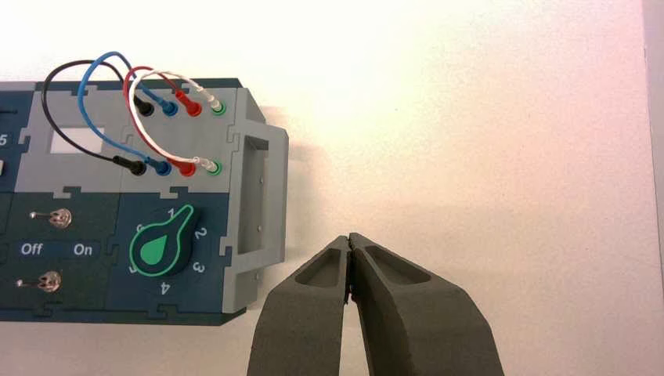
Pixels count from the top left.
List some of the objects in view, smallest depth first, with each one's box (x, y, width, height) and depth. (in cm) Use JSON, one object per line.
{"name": "white cable", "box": [128, 70, 94, 102], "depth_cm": 27.9}
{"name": "gray blue control panel", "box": [0, 79, 288, 246], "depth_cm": 28.5}
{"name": "black cable", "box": [41, 60, 104, 115], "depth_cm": 28.7}

